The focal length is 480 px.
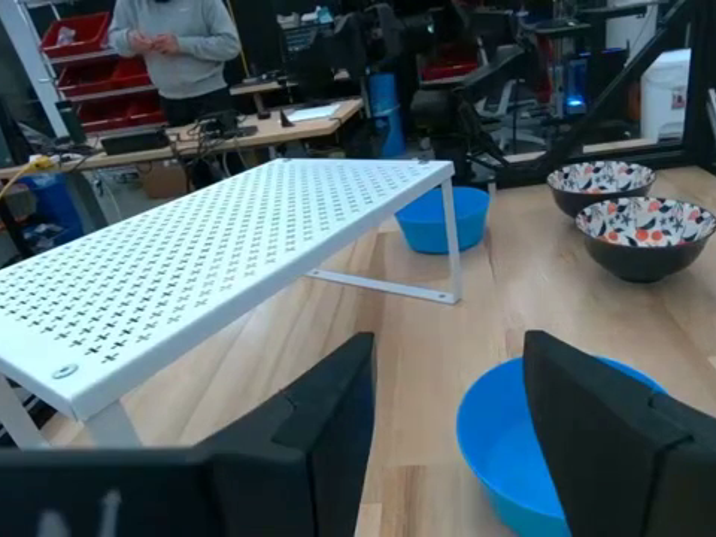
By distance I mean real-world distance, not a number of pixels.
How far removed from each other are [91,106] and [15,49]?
93.7 centimetres

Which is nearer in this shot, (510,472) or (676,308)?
(510,472)

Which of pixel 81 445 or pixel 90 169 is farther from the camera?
pixel 90 169

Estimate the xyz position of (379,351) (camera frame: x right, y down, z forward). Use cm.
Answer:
(2.0, 7.2, 41.8)

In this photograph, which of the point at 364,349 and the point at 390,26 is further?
the point at 390,26

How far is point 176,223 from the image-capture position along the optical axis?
39.3cm

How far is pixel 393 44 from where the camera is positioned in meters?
0.519

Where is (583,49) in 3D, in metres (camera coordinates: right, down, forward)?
(1.843, -1.784, 3.757)

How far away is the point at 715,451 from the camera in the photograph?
53 mm

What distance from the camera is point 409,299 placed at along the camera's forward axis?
0.487 m

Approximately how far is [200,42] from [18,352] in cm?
209.8

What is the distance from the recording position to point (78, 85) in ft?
10.840

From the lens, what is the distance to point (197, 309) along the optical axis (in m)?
0.249

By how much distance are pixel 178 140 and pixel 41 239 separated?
1.442 metres

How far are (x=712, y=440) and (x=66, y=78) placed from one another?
4091 mm

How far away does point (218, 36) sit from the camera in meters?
2.070

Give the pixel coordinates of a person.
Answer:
[175, 45]

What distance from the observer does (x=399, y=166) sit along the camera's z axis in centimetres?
42.2
